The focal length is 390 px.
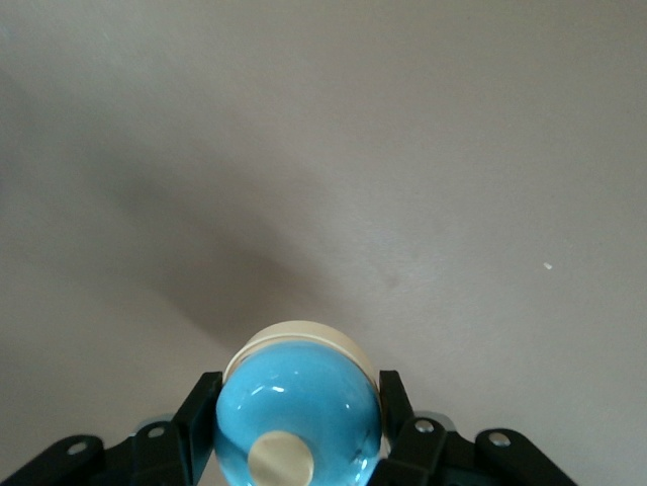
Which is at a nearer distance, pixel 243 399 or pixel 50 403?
pixel 243 399

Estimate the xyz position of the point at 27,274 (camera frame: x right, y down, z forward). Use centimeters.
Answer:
(-18.5, 1.9, 24.1)

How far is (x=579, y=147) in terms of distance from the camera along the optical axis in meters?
0.254

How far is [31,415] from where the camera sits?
9.78 inches

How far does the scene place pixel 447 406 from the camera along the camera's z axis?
0.264m

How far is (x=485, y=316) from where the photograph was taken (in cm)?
26.0

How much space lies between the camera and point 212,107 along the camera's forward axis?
0.239 meters

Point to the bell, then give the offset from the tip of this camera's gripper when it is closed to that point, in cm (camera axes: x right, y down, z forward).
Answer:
(299,413), offset (0.3, -0.9, -4.6)

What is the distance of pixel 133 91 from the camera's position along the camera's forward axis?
0.235m

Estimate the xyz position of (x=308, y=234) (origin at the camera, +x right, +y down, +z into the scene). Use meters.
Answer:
(-0.011, -0.006, 0.249)

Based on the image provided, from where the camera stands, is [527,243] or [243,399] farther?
[527,243]

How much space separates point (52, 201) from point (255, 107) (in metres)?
0.137

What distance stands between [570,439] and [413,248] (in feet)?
0.582

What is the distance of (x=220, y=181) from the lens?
243 millimetres

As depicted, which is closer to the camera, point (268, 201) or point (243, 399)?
point (243, 399)

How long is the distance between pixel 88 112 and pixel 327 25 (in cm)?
15.4

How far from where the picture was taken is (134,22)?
23.2 cm

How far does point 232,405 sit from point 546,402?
0.785ft
